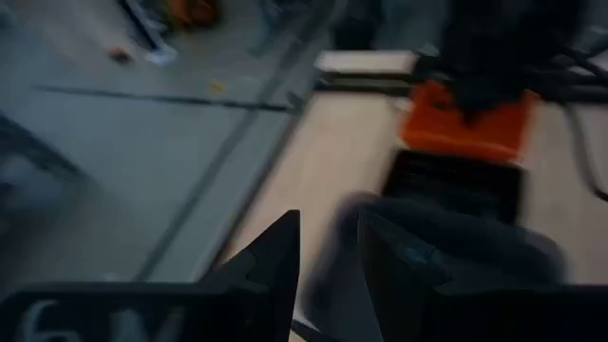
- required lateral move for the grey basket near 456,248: right
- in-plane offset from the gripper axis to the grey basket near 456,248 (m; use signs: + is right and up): 0.14, -0.12
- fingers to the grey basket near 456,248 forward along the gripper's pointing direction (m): 0.16
